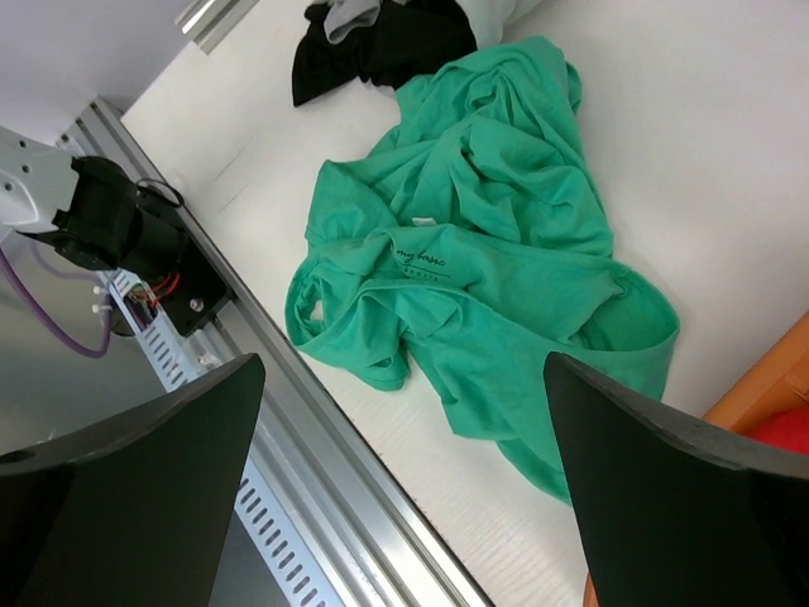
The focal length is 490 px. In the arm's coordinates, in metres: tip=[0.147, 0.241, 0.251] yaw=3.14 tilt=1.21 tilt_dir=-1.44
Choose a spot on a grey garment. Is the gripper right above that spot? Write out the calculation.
Grey garment: pixel (338, 19)
Spot straight below the gripper: (505, 421)
Gap right in the picture ≈ -0.134 m
Gap up in the picture ≈ 0.384 m
Picture right, in the arm's axes = (cos(yaw), sin(yaw)) = (cos(3.14), sin(3.14)) = (-1.000, 0.002)
Picture up, in the arm's axes = (-sin(yaw), cos(yaw)) = (-0.002, -1.000)
Move = gap right × picture right + gap up × picture up = -0.134 × (-1.000, 0.002) + 0.384 × (-0.002, -1.000) = (0.133, -0.384) m
Goal = tip + move = (0.147, 0.241) + (0.133, -0.384) = (0.280, -0.143) m
Length of the move = √(0.133² + (-0.384)²) = 0.406 m
Lined up (within 0.02 m)? 0.406 ≥ 0.02, so no
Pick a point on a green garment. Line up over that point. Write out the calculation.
Green garment: pixel (462, 240)
Spot straight below the gripper: (505, 421)
Gap right in the picture ≈ -0.020 m
Gap up in the picture ≈ 0.127 m
Picture right, in the arm's axes = (cos(yaw), sin(yaw)) = (cos(3.14), sin(3.14)) = (-1.000, 0.002)
Picture up, in the arm's axes = (-sin(yaw), cos(yaw)) = (-0.002, -1.000)
Move = gap right × picture right + gap up × picture up = -0.020 × (-1.000, 0.002) + 0.127 × (-0.002, -1.000) = (0.020, -0.127) m
Goal = tip + move = (0.147, 0.241) + (0.020, -0.127) = (0.167, 0.114) m
Length of the move = √(0.020² + (-0.127)²) = 0.129 m
Lined up before the move (within 0.02 m)? 0.129 ≥ 0.02, so no
